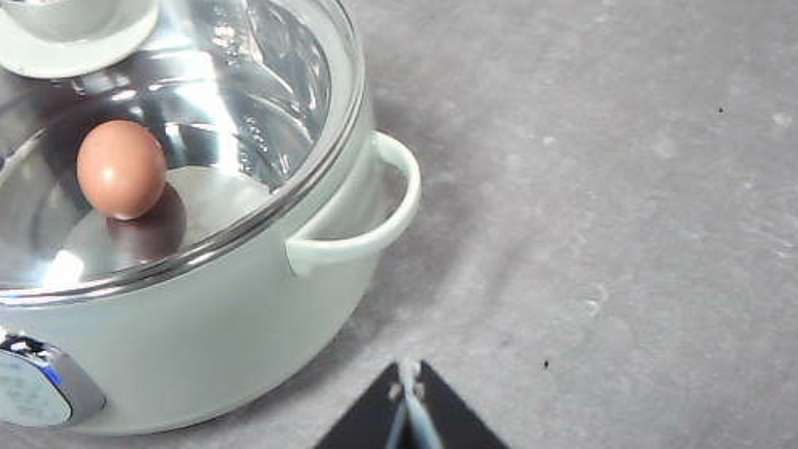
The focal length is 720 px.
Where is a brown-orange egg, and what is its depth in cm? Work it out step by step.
Position in the image: (119, 168)
Opposite edges: (122, 121), (122, 219)
Size in the image = 219 - 121 = 98 px
Real size ≈ 5.0 cm
Depth = focal length * real size / size in the image = 720 * 5.0 / 98 = 36.7 cm
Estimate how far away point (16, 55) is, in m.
0.292
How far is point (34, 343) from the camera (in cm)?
27.6
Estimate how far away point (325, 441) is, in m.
0.097
